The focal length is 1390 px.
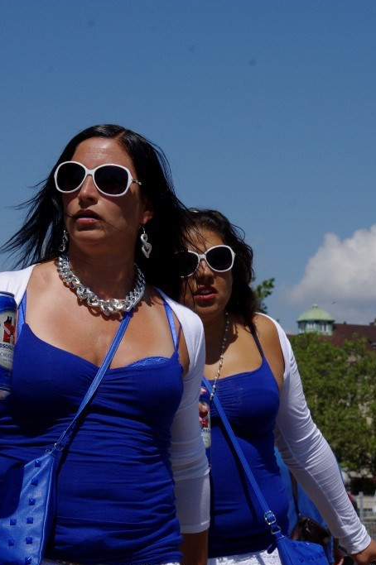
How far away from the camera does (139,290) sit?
11.8 feet

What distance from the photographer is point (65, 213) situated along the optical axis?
3.56 m

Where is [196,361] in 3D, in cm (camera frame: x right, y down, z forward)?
(2, 20, 353)

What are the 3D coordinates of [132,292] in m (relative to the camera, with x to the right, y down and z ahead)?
(-0.14, 0.03, 3.56)

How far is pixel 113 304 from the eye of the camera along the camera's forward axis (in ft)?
11.4

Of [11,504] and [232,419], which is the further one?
[232,419]

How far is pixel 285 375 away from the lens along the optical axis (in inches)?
180

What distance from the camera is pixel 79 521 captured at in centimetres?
314

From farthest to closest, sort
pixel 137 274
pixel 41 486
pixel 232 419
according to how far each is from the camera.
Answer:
1. pixel 232 419
2. pixel 137 274
3. pixel 41 486

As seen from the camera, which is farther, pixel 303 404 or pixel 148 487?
pixel 303 404

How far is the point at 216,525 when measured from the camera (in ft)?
14.1

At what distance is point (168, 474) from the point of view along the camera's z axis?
131 inches

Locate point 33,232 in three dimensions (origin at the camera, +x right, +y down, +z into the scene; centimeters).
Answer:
(-42, -13, 377)

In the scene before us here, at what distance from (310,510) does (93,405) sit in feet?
16.6

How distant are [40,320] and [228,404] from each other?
45.7 inches

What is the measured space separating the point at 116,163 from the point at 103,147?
60mm

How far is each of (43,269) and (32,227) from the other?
0.93 feet

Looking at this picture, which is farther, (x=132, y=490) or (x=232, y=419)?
(x=232, y=419)

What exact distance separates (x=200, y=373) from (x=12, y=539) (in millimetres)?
728

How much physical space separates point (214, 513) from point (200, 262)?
32.7 inches

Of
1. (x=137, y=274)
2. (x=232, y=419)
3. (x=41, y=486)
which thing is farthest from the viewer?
(x=232, y=419)

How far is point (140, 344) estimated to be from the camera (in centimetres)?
337

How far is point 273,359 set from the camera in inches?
180
